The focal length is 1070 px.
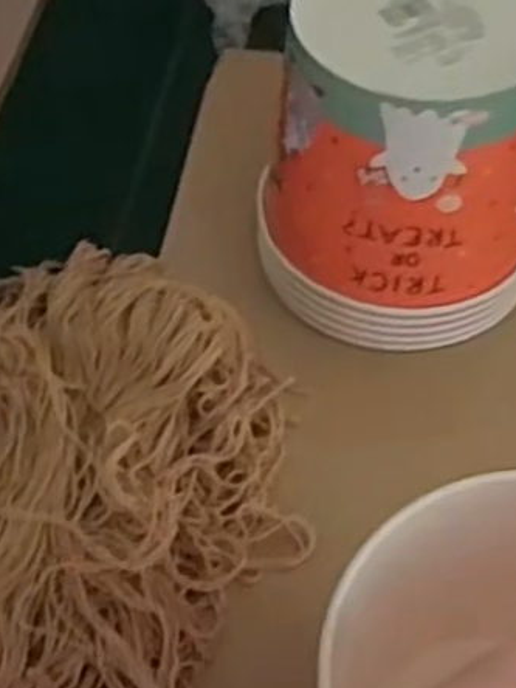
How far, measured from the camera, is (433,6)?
521mm

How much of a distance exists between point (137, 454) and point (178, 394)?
0.116 ft

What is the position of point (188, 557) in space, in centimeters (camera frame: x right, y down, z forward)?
(-3.4, 10.2, 51.1)

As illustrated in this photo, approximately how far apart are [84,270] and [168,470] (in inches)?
5.09

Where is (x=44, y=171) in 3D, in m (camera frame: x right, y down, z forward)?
(-0.161, -0.130, 0.798)

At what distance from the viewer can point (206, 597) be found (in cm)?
50.7

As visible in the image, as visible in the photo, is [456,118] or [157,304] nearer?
[456,118]

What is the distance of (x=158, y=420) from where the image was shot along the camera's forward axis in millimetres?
523

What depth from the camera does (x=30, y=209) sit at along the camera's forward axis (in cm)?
78.6

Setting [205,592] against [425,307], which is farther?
[425,307]

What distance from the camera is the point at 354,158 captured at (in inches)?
20.22

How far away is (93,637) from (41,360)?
141mm

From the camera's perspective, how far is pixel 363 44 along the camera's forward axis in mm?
508

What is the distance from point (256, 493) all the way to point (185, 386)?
6.6cm

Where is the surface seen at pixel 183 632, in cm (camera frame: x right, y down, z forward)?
(-3.4, 13.2, 48.9)

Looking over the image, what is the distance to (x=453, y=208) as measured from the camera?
0.518 metres

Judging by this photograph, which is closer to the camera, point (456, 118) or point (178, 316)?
point (456, 118)

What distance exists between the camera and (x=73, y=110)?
2.703 ft

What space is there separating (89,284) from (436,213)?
183 millimetres

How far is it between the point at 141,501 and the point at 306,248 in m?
0.172

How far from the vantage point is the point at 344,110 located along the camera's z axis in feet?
1.626
